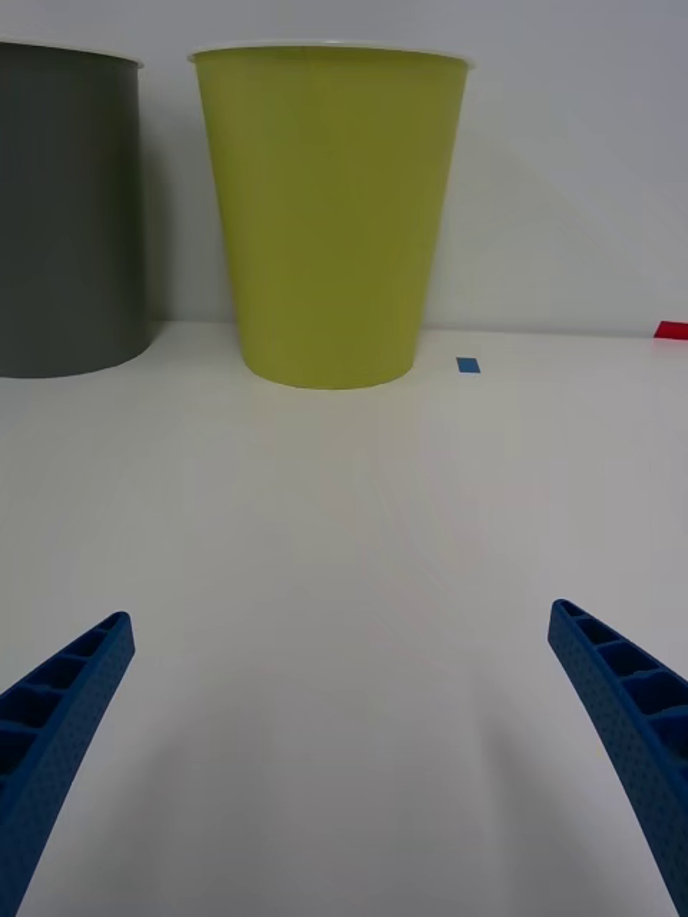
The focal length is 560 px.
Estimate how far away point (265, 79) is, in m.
0.339
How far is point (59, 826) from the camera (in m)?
0.169
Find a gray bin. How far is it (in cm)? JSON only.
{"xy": [65, 217], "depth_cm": 41.8}
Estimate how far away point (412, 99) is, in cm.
35.2
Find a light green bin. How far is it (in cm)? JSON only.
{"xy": [334, 217], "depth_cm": 38.4}
